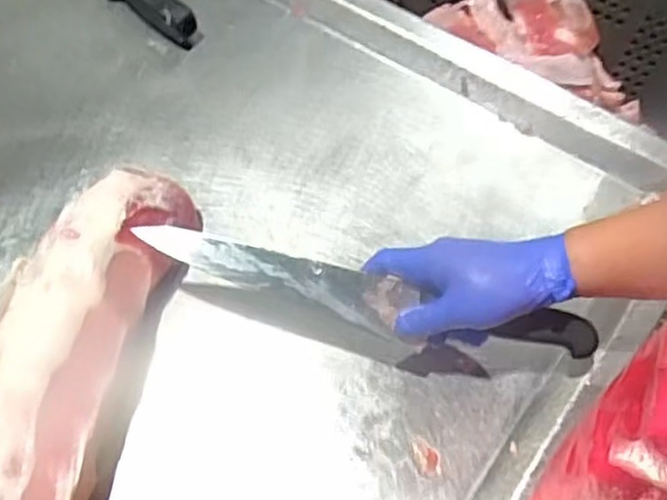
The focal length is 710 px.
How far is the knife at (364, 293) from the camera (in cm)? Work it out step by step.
Opposite edges: (134, 235), (599, 338)
Physical size across the view ≈ 36.7 cm
Apparent size = √((599 − 134)² + (338 − 235)²) = 476 px
Distance from the camera = focal length × physical size ÷ apparent size = 710 × 36.7 ÷ 476 = 54.7 cm
